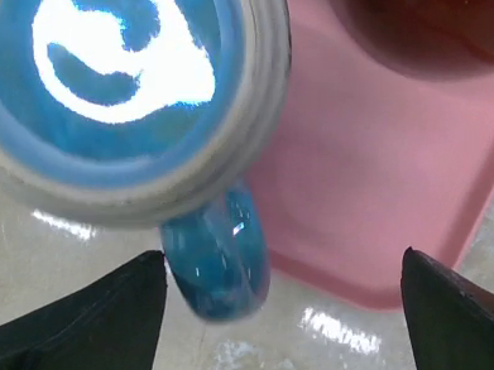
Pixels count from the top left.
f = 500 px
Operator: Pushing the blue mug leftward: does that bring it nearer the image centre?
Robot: No
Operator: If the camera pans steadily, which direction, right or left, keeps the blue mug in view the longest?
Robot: Left
